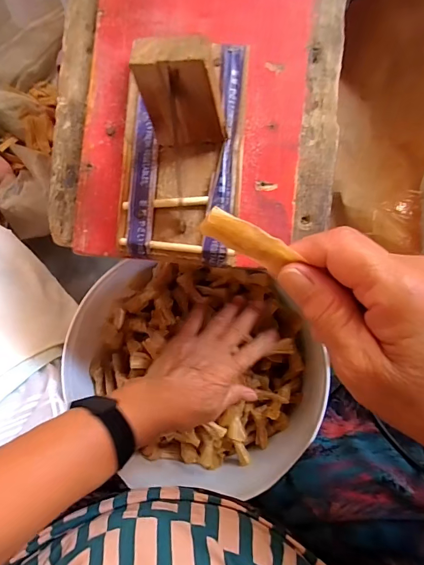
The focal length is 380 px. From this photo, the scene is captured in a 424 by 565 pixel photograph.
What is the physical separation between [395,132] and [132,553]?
19.47 inches

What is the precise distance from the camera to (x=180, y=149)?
27.5 cm

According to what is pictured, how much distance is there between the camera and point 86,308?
0.423 metres

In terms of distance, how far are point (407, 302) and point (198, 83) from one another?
164mm

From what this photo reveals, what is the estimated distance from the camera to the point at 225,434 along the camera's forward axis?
43.7 cm

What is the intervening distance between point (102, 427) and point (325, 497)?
219 millimetres

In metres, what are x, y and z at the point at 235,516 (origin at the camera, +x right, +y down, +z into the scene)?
(0.020, 0.204, 0.330)

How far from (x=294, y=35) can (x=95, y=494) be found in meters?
0.445

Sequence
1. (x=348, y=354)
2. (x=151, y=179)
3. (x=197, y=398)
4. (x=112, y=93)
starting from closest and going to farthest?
(x=348, y=354) → (x=151, y=179) → (x=112, y=93) → (x=197, y=398)

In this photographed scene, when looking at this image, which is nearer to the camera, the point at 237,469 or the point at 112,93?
the point at 112,93

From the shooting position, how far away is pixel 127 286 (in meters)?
0.489

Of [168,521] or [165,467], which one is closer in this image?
[168,521]

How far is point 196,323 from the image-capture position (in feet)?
1.418

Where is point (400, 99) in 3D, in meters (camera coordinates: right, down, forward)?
(0.214, -0.208, 0.430)

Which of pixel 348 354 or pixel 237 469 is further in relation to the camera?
pixel 237 469

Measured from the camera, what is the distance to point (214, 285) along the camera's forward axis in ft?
1.581

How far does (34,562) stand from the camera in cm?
32.6

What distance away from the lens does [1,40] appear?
0.722m

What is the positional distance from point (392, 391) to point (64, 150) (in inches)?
11.52

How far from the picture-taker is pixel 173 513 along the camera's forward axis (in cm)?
32.3

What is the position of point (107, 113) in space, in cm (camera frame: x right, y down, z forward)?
(-8.2, -13.3, 29.8)

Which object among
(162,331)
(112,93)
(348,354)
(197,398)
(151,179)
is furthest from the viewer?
(162,331)

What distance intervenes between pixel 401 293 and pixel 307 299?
0.140ft
